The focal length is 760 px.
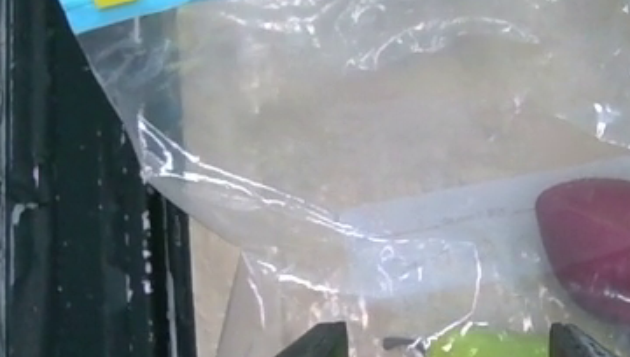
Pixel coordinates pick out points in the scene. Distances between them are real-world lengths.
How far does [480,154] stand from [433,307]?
59mm

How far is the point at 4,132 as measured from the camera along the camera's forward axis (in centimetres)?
35.5

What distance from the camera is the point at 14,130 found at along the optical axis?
0.355 metres

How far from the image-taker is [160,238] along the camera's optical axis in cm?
33.3

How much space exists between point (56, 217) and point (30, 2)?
100mm

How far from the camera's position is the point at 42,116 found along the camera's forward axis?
1.161 feet

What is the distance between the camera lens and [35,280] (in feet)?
1.114

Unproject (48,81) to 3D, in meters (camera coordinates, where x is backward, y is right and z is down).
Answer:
(-0.357, -0.114, -0.043)

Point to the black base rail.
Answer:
[79, 69]

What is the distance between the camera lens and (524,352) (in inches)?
9.65

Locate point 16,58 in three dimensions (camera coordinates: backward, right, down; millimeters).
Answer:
(-361, -129, -53)

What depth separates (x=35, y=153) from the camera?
1.152 ft

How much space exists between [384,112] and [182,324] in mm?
121

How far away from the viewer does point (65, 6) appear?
26.3cm
